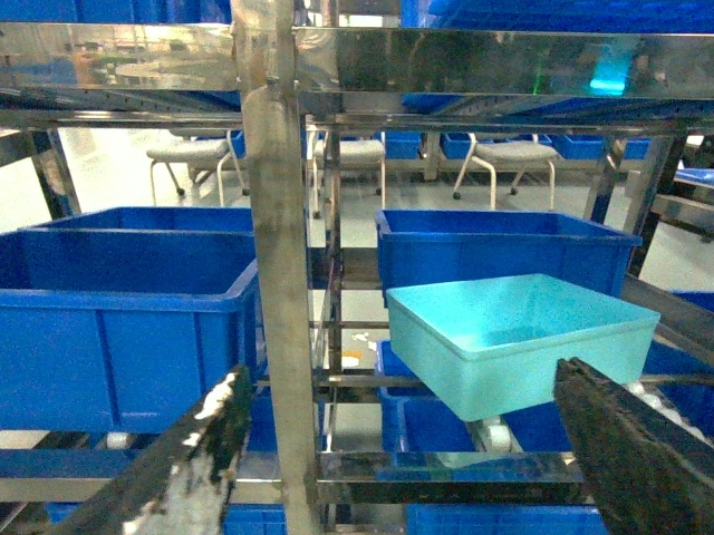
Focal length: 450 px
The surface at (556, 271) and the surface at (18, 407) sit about 850mm from each other.
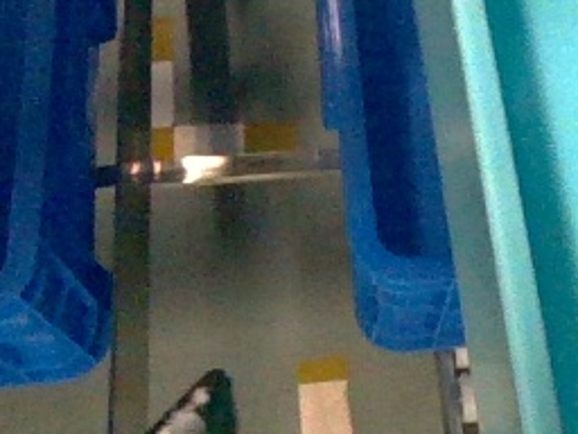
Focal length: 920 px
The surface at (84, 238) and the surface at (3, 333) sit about 84mm from each other.
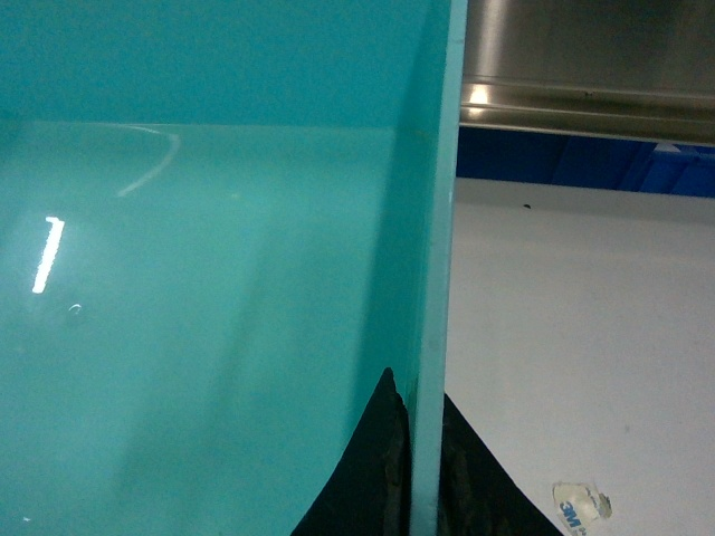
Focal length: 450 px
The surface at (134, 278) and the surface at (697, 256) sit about 410mm from each other.
